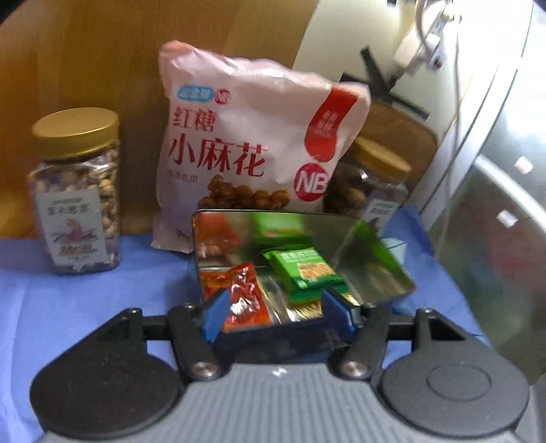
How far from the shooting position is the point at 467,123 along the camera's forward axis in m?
0.41

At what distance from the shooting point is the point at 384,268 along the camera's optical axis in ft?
0.90

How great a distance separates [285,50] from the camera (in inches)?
9.58

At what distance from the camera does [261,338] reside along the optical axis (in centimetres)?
16.5

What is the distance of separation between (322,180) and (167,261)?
0.20 m

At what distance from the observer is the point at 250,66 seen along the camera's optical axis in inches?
8.34

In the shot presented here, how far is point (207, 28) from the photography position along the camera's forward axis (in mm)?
191

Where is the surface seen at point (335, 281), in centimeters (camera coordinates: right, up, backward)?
(6.1, -5.1, -26.3)

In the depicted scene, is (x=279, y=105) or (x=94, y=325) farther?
(x=279, y=105)

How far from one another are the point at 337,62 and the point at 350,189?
0.18 meters

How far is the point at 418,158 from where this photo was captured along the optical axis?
17.73 inches

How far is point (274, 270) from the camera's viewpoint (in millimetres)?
288

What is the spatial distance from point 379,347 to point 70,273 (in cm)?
28.8

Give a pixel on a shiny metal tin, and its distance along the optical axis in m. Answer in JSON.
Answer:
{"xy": [218, 235], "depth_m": 0.250}

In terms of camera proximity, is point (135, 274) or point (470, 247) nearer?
point (135, 274)

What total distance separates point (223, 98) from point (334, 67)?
0.17 metres

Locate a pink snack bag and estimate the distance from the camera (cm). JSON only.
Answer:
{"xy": [245, 150], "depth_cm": 23.4}

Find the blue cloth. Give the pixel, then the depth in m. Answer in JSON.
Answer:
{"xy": [68, 306], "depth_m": 0.177}

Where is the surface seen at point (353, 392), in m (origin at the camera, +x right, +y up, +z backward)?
(0.017, -0.036, -0.048)

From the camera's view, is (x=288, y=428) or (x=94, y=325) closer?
(x=288, y=428)

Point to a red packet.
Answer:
(243,296)
